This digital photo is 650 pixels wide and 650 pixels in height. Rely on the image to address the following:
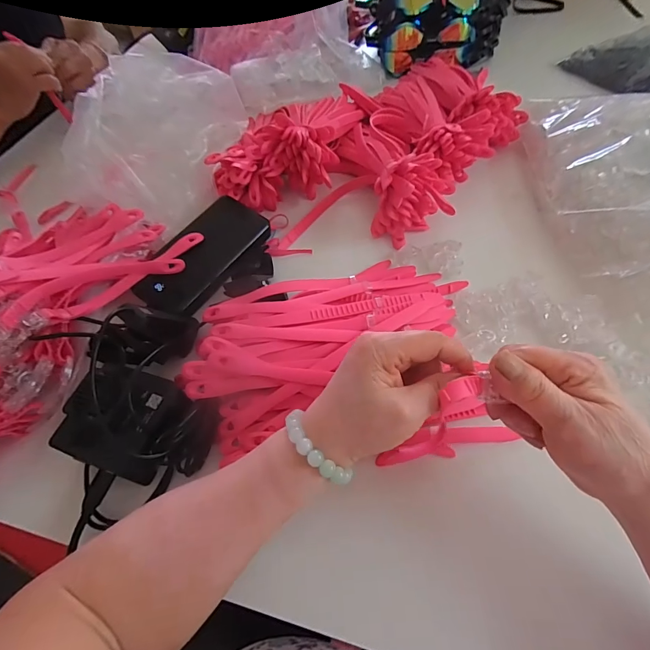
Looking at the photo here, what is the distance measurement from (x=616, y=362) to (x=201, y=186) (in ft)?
1.536

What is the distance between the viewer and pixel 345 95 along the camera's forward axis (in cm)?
58.2

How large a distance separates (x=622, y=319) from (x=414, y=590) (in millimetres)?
303

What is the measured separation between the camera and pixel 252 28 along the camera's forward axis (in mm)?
664

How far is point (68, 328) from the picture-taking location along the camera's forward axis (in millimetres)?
364

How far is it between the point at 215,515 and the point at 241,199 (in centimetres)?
36.5

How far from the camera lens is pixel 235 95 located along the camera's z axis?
0.488 m

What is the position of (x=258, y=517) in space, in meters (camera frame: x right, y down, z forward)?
(-0.039, 0.113, 0.224)

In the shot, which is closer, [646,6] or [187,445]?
[187,445]

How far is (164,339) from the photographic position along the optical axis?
349 mm

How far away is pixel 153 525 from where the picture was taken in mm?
230

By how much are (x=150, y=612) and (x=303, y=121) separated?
1.701 ft

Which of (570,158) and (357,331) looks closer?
(357,331)

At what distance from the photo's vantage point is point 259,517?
225mm

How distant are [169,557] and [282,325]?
19.0cm

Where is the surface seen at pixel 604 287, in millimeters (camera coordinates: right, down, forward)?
(272, -37, 370)

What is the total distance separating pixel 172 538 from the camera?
22.5cm

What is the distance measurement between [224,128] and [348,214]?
7.46 inches

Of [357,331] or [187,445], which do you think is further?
[357,331]

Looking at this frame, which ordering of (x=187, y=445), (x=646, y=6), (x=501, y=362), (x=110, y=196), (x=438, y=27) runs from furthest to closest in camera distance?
(x=646, y=6) → (x=438, y=27) → (x=110, y=196) → (x=187, y=445) → (x=501, y=362)

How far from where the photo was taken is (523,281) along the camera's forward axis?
39.0 centimetres

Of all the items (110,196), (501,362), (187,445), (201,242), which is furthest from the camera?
(110,196)

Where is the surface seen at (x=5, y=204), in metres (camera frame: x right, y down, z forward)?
(-0.459, -0.174, 0.547)
